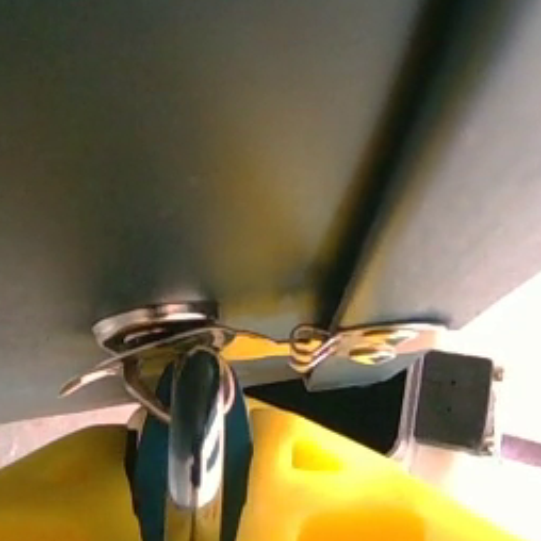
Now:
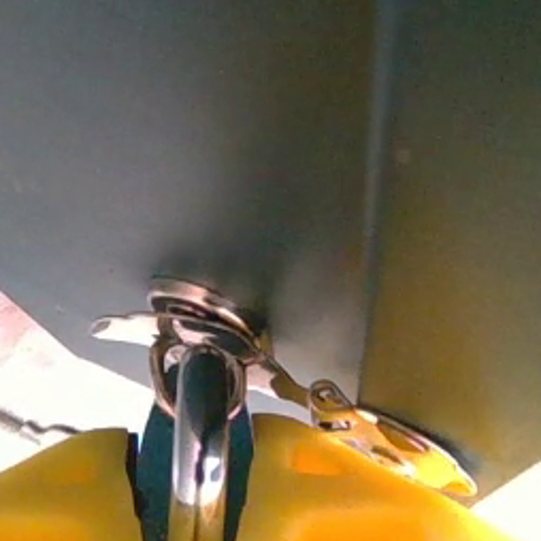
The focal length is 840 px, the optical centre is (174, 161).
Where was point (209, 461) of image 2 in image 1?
moved
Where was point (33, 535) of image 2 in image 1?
moved
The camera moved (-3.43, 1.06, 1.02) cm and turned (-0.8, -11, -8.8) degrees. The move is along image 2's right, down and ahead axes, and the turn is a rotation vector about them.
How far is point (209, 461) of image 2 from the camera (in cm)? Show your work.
Match in image 1: it moved, so can't triangulate
Depth ≈ 7.4 cm
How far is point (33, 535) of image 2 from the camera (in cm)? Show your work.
Match in image 1: it moved, so can't triangulate
Depth ≈ 7.0 cm
